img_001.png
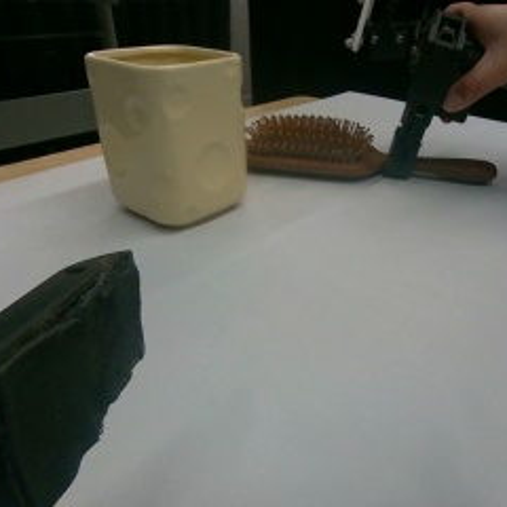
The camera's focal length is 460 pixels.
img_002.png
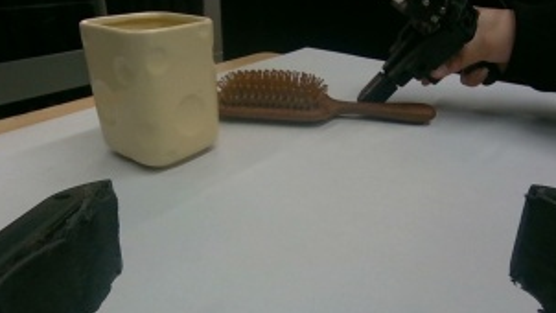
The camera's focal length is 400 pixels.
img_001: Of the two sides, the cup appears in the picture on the left.
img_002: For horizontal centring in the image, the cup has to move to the right.
